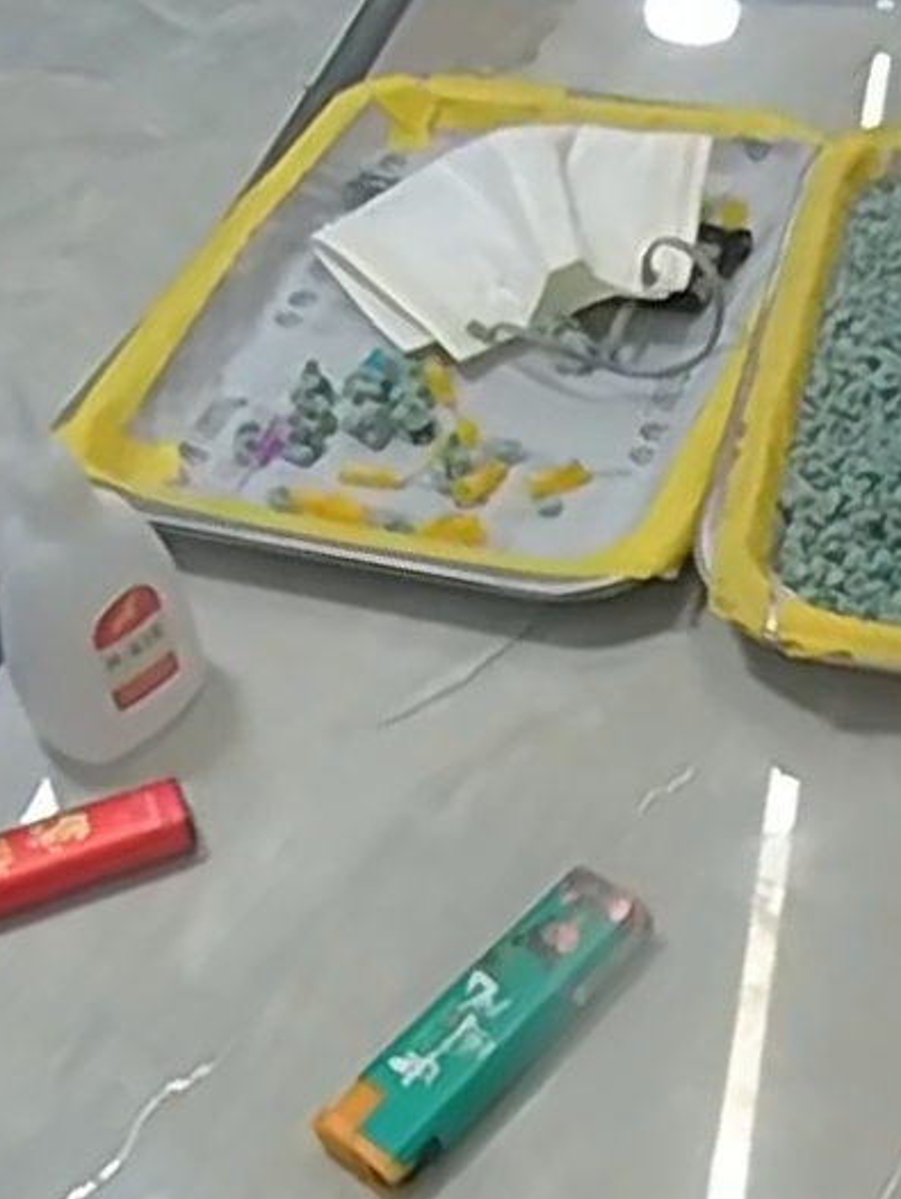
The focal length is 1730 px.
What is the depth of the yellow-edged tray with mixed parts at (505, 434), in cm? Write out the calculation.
Edge pixels: (63, 414), (732, 414)
Actual span ≈ 20.8 cm
Span in the image = 732 - 63 = 669 px
Depth = focal length × actual span / span in the image = 1730 × 20.8 / 669 = 53.8 cm
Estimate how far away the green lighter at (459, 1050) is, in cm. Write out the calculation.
Edge pixels: (348, 1169), (627, 893)
Actual span ≈ 8.0 cm
Span in the image = √((627 - 348)² + (1169 - 893)²) = 392 px
Depth = focal length × actual span / span in the image = 1730 × 8.0 / 392 = 35.3 cm
